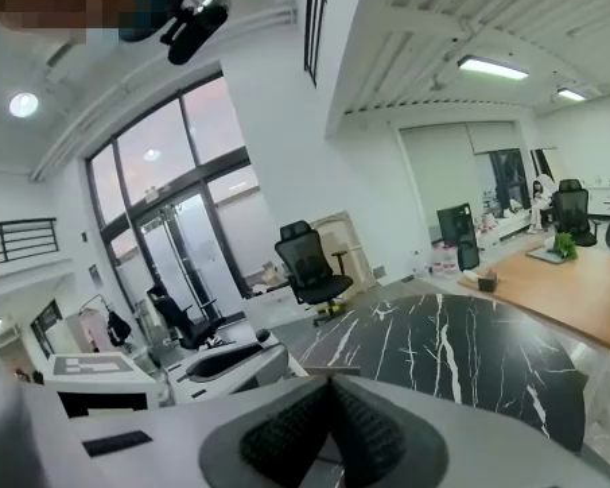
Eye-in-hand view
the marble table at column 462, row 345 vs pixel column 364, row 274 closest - The marble table at column 462, row 345
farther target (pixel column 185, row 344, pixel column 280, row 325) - Pixel column 280, row 325
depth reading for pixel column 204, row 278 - 3.63 meters
